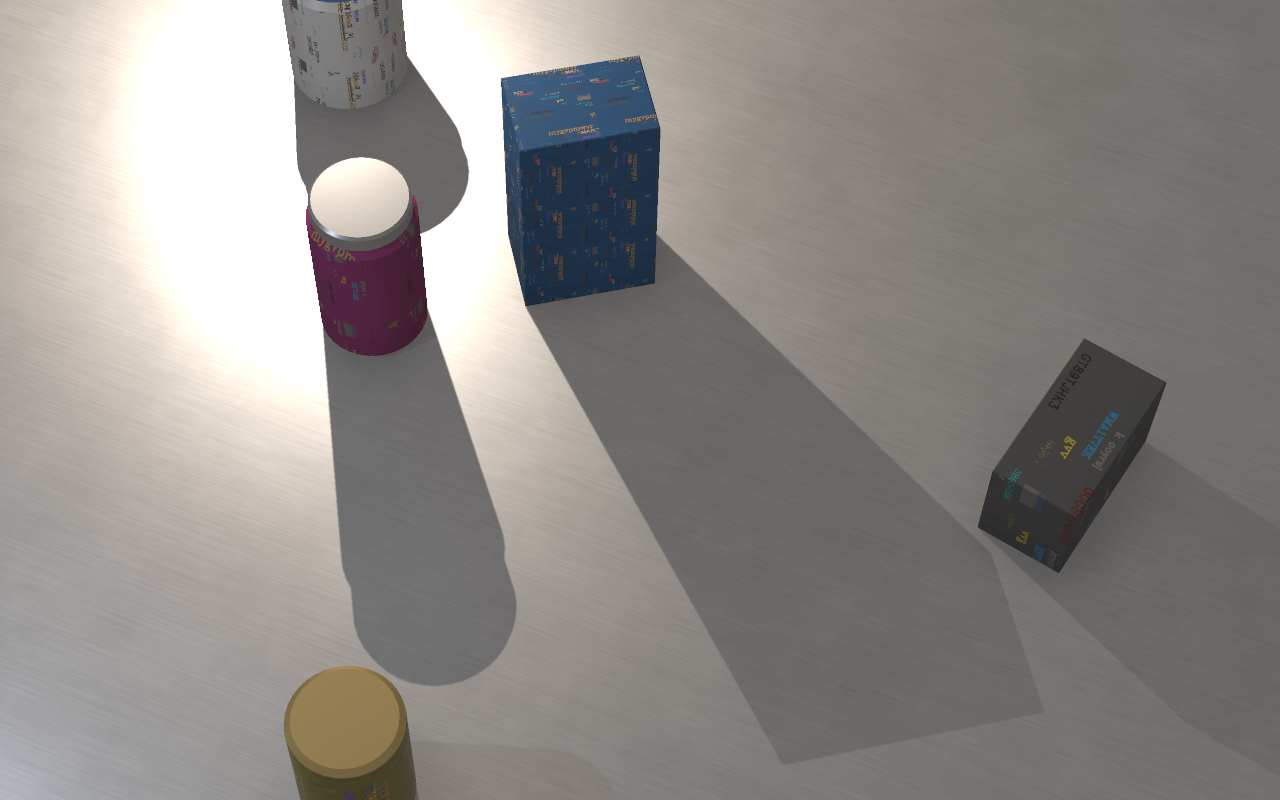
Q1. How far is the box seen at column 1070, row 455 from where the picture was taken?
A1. ~5.5 ft

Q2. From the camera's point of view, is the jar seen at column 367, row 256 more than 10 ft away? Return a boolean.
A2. False

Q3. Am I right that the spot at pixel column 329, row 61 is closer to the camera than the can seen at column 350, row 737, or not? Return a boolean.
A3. False

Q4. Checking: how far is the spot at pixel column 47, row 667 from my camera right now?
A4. ~5.5 ft

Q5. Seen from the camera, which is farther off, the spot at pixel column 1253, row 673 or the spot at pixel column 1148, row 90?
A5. The spot at pixel column 1148, row 90

